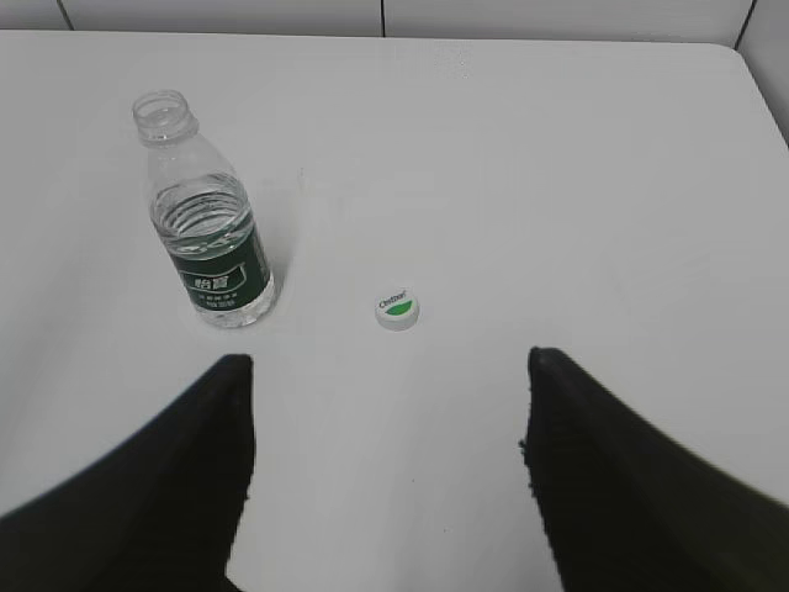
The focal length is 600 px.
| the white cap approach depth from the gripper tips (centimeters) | 27.5 |
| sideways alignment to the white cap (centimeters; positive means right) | 1.0 |
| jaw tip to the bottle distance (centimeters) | 27.3 |
